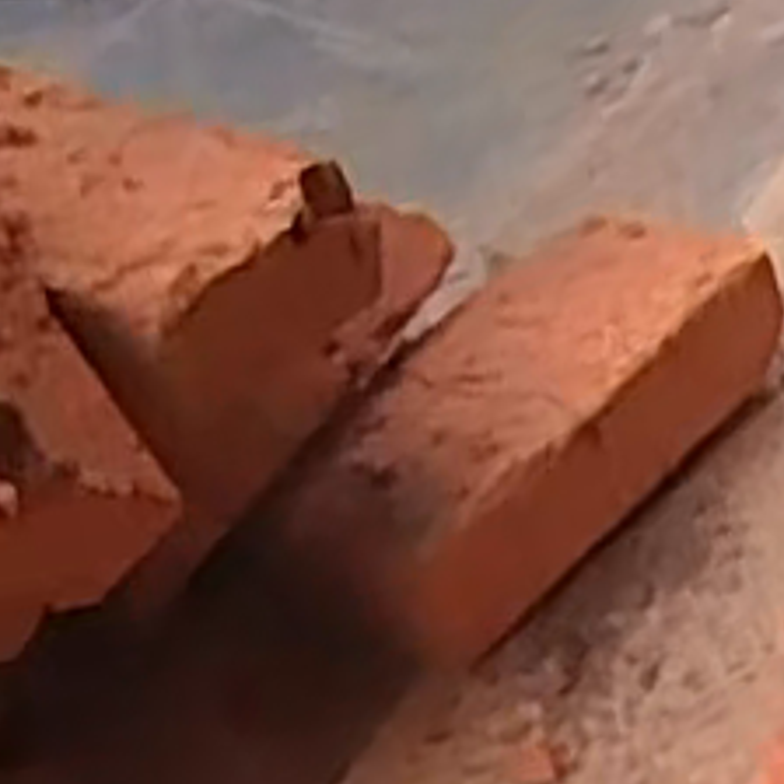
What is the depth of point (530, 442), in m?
0.782
